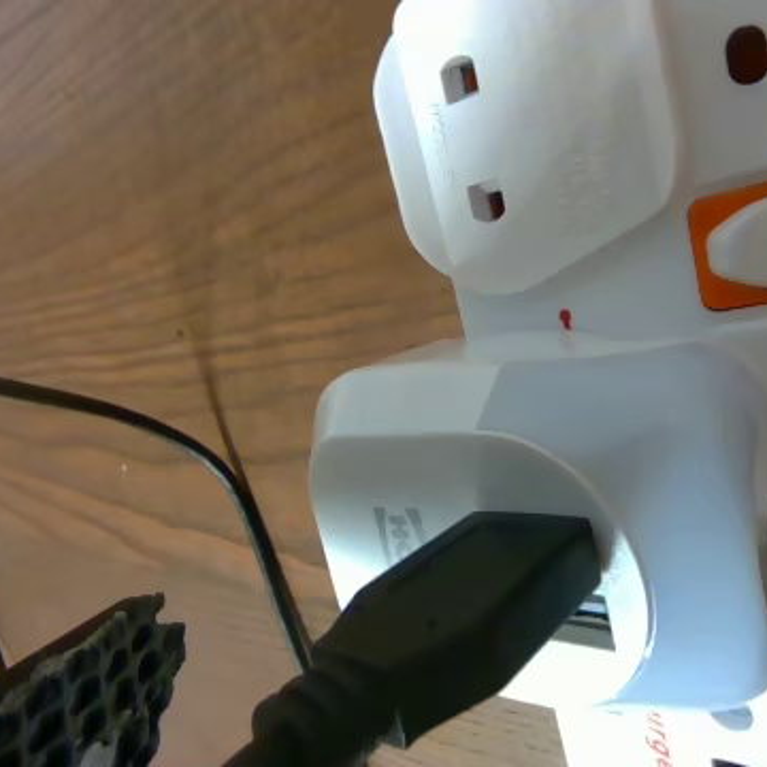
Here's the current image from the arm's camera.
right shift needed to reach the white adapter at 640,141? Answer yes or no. Yes
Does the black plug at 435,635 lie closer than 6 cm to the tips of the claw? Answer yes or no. Yes
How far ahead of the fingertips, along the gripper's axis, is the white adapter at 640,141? Still 0.9 in.
